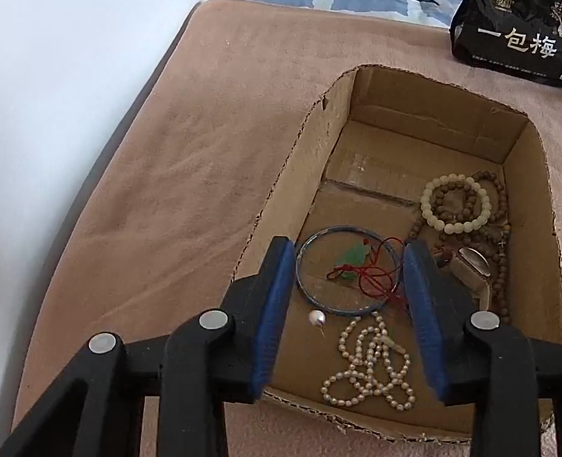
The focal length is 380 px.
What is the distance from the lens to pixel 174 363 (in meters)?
0.073

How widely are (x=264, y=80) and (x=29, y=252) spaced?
0.280m

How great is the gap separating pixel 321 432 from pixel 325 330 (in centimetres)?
6.5

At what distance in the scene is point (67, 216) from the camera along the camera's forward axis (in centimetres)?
28.7

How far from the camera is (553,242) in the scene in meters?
0.191

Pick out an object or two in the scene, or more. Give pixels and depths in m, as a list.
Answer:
- open cardboard box [443, 123]: 0.296 m
- pink blanket [199, 159]: 0.308 m
- loose pearl bead [316, 318]: 0.229 m

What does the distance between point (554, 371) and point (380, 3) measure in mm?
596

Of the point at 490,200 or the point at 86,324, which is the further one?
the point at 490,200

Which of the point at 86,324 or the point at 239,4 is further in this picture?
the point at 239,4

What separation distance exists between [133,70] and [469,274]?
1.163 ft

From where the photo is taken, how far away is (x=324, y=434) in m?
0.198

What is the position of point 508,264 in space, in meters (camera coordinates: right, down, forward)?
(0.164, 0.033, 0.241)

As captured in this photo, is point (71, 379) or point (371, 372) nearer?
point (71, 379)

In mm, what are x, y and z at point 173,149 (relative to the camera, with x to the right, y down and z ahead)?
(-95, -64, 314)

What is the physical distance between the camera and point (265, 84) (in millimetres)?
365

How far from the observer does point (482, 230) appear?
256 mm

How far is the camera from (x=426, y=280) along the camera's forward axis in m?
0.094

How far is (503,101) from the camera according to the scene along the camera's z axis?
0.354m
